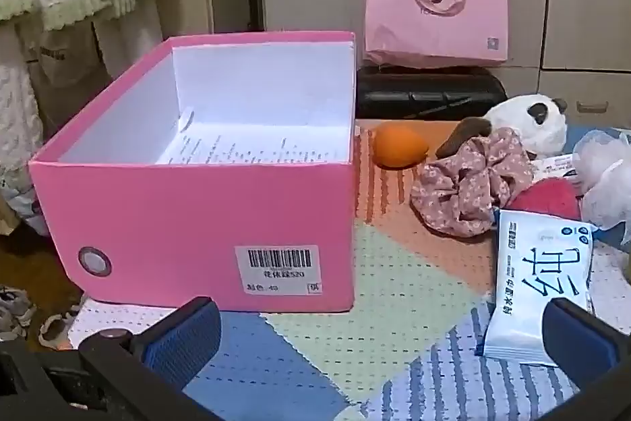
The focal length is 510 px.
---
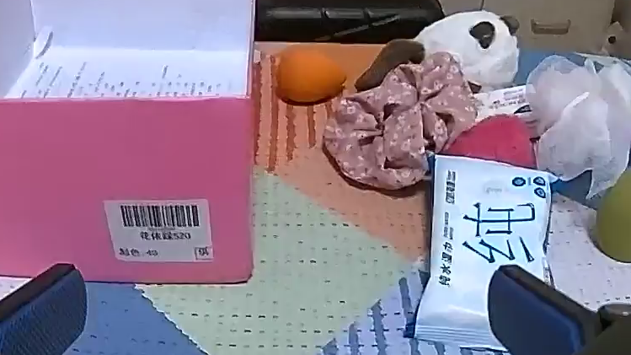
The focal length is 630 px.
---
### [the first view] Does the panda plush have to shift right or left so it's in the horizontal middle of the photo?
left

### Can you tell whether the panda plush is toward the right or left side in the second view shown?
right

